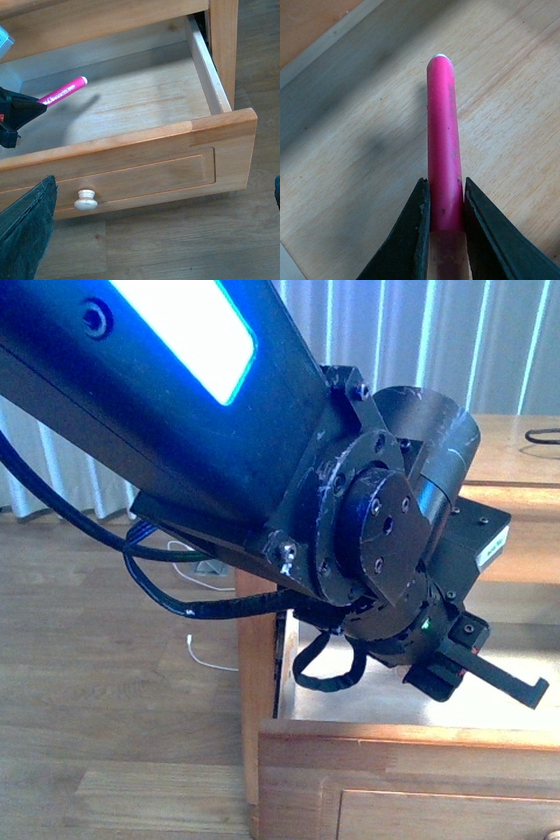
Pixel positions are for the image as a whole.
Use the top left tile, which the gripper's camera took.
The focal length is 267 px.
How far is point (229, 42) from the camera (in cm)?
38.8
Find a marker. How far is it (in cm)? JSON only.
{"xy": [66, 89], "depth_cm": 40.9}
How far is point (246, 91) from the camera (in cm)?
79.0
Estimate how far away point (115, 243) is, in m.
0.607
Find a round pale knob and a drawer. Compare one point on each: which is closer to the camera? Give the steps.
Round pale knob: pixel (85, 198), depth ≈ 28.8 cm
Drawer: pixel (145, 160), depth ≈ 25.6 cm
Depths: 25.6 < 28.8
Closer to the camera: drawer
